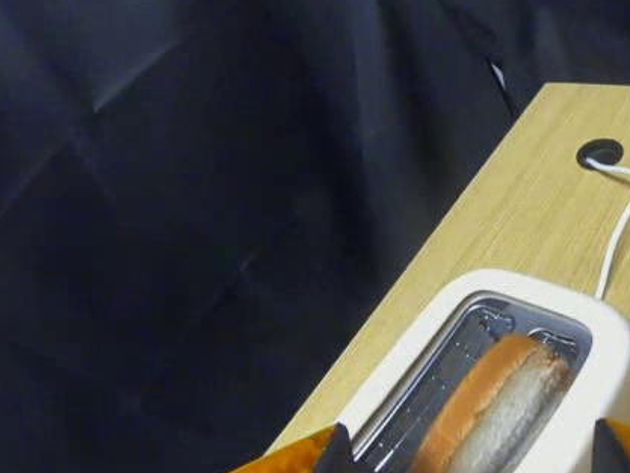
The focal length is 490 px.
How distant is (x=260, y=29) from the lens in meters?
0.737

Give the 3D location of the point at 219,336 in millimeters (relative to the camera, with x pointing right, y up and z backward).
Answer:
(-167, -187, -813)

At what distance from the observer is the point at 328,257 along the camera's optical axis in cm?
89.6

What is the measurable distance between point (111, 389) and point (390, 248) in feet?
1.969

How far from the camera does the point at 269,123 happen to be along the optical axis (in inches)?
30.84

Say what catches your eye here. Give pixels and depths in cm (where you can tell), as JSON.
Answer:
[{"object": "black grommet", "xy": [597, 153], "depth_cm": 48.1}, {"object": "white cord", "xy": [621, 222]}]

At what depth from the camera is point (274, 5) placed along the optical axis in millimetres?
742

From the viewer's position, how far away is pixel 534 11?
723 millimetres

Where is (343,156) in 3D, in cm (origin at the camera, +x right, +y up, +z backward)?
(4.7, 16.2, -87.4)

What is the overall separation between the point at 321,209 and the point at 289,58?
0.987 feet

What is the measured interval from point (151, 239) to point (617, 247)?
0.622 metres

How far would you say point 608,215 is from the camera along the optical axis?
16.45 inches

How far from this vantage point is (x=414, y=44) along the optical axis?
822mm

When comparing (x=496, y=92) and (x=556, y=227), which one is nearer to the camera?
(x=556, y=227)

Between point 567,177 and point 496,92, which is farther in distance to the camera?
point 496,92

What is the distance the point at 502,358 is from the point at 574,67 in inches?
32.44

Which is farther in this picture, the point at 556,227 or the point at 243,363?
the point at 243,363

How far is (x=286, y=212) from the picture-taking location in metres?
0.834
